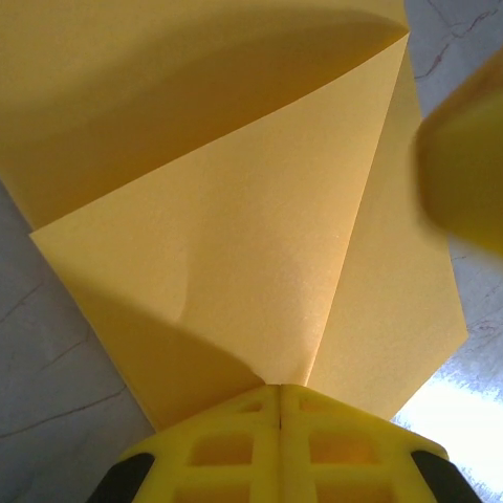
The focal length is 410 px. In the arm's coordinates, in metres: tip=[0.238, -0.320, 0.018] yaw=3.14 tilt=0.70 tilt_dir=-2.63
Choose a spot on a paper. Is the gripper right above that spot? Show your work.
Paper: pixel (188, 156)
Going straight down, the gripper lands at: (272, 403)
Offset right in the image ≈ -0.019 m
Offset up in the image ≈ 0.054 m
Image right, in the arm's axes = (cos(yaw), sin(yaw)) = (cos(3.14), sin(3.14)) = (-1.000, 0.002)
Image up, in the arm's axes = (-sin(yaw), cos(yaw)) = (-0.002, -1.000)
Move = offset right × image right + offset up × image up = -0.019 × (-1.000, 0.002) + 0.054 × (-0.002, -1.000) = (0.019, -0.054) m
New position = tip + move = (0.238, -0.320) + (0.019, -0.054) = (0.257, -0.374) m
Distance to move = √(0.019² + (-0.054)²) = 0.057 m
Lined up (within 0.02 m)? 0.057 ≥ 0.02, so no
